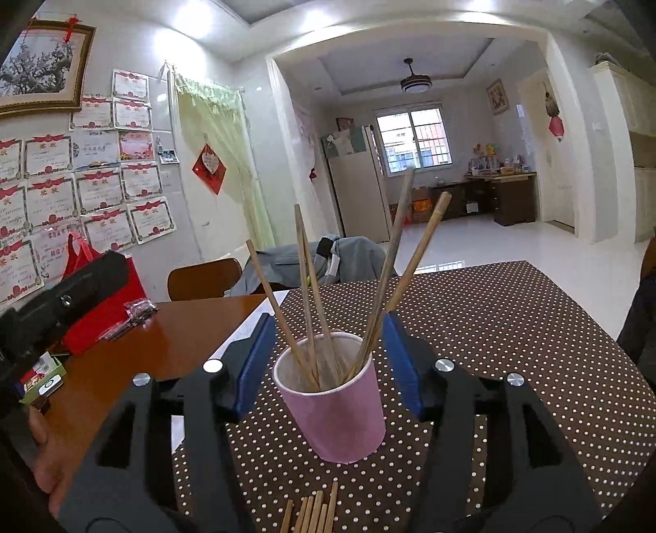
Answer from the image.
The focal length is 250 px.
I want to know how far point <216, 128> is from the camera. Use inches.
Somewhere near 63.4 inches.
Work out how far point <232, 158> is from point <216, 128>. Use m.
Somewhere around 0.315 meters.
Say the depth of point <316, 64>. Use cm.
About 248.2 centimeters.
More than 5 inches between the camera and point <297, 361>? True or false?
true
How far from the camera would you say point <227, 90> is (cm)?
I'd say 172.5 centimeters.
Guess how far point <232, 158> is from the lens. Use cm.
That's 188.0 centimeters.
